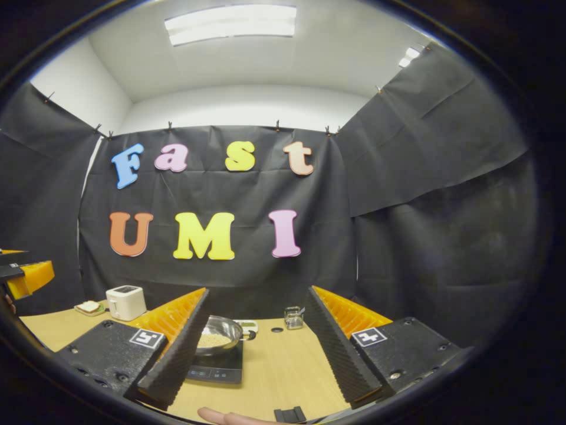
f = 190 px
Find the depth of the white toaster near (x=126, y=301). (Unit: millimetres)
About 527 millimeters from the camera.
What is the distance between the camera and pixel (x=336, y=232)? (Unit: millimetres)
About 1125 millimeters from the camera.
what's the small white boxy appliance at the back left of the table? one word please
toaster
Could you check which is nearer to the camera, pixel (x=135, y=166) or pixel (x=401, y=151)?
I'd say pixel (x=401, y=151).
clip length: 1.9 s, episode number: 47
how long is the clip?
1.9 s long
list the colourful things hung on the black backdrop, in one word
letters
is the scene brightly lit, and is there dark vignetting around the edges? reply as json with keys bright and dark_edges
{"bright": true, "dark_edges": true}
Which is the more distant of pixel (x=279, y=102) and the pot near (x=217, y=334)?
I think pixel (x=279, y=102).
